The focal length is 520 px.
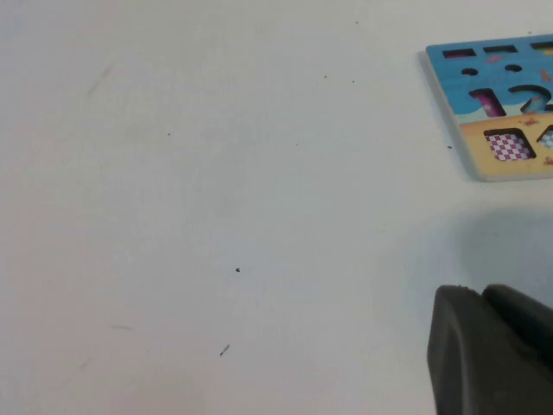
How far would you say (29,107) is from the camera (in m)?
0.44

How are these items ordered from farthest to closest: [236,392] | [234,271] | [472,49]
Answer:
[472,49]
[234,271]
[236,392]

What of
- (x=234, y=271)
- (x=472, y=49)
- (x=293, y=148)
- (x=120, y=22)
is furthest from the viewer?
(x=120, y=22)

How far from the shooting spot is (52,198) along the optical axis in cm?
34.1

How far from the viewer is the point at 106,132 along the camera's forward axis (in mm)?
397

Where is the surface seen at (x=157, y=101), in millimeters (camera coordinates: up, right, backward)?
(90, -98, -427)

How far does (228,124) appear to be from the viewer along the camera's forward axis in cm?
38.9

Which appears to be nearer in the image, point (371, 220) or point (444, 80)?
point (371, 220)

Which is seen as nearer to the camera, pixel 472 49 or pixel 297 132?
pixel 297 132

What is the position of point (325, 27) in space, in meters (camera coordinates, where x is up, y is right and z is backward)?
(0.178, 0.045, -0.506)

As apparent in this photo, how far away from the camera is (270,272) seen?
27.4cm

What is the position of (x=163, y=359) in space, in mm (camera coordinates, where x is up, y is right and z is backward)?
(-67, -52, -241)

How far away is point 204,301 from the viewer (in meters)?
0.26

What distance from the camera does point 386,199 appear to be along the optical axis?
1.016 ft

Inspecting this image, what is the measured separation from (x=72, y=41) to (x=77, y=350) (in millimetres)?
396

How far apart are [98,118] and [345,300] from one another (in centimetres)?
26.2

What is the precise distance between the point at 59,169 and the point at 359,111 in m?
0.22

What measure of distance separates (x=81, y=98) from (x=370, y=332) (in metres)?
0.33

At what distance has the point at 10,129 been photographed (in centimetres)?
41.7

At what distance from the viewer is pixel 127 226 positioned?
0.31m

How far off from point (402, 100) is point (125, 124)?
21.0 cm

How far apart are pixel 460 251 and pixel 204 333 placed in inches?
5.39

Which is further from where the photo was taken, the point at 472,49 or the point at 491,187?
the point at 472,49
